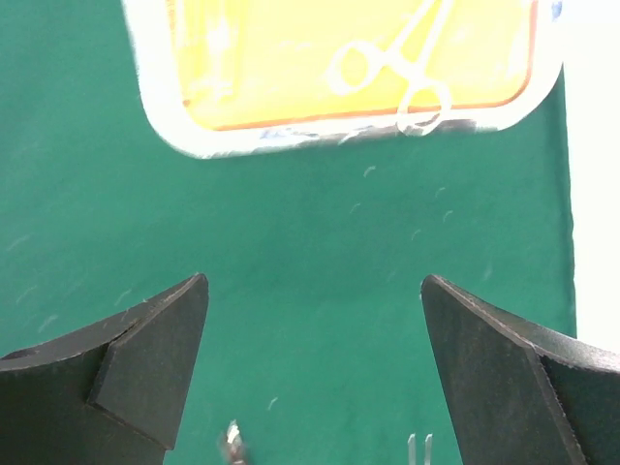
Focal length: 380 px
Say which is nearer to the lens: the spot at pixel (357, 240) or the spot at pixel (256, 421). the spot at pixel (357, 240)
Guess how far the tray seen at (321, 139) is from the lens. 25.4 centimetres
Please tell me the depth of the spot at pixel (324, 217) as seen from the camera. 27.4 centimetres
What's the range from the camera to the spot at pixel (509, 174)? 25.5 centimetres
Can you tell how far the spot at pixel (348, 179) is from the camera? 26.4 centimetres
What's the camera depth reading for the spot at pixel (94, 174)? 27.7 centimetres
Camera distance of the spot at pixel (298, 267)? 28.8 centimetres
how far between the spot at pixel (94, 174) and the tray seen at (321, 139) 16.9 centimetres
